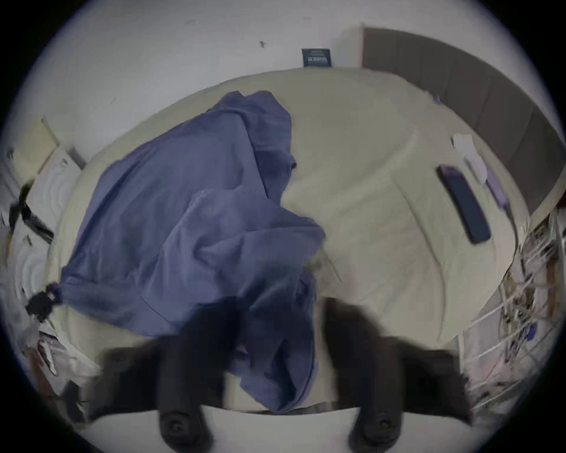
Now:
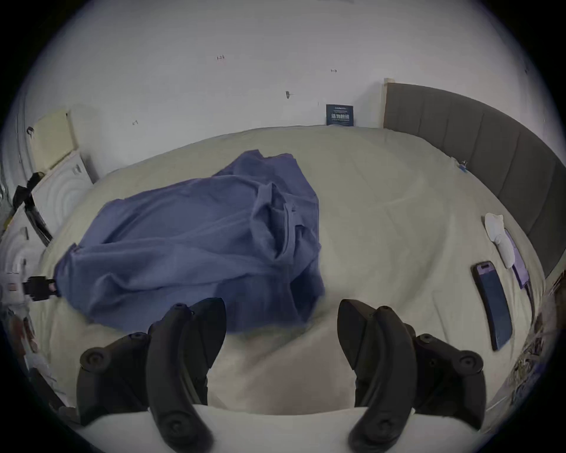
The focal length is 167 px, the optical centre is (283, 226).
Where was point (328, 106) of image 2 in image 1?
[304, 50]
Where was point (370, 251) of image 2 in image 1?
[334, 143]
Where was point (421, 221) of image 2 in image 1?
[382, 128]
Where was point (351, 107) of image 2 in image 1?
[328, 50]
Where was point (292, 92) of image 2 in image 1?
[266, 41]
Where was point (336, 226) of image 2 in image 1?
[306, 130]
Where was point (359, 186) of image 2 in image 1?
[328, 106]
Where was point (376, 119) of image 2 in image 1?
[354, 59]
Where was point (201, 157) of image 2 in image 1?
[186, 109]
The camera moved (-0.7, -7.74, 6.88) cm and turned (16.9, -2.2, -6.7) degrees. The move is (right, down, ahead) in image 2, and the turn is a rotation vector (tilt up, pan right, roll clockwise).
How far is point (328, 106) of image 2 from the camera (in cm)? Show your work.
Match in image 1: (304, 50)
Lens distortion: too large to triangulate
Depth by eye ≈ 79.1 cm
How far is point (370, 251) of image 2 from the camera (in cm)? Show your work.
Match in image 1: (334, 143)
Lens distortion: too large to triangulate
Depth by eye ≈ 18.8 cm
